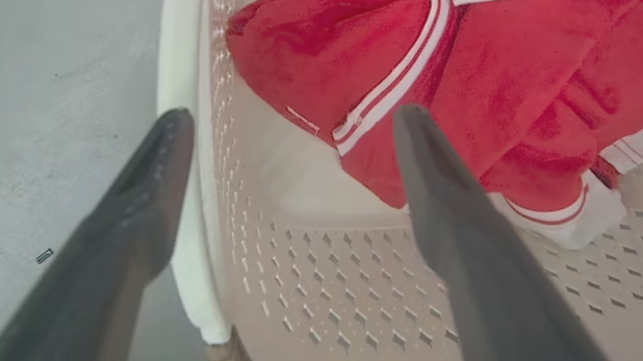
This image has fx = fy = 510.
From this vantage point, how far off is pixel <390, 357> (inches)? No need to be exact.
About 10 in.

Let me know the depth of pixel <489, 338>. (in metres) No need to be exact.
I'd say 0.07 m.

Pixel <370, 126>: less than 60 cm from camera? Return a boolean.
True

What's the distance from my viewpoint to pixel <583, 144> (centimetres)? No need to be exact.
The camera is 26 cm from pixel <583, 144>.

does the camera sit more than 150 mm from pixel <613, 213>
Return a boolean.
True

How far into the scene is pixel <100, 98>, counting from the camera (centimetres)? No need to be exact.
That's 25 cm.

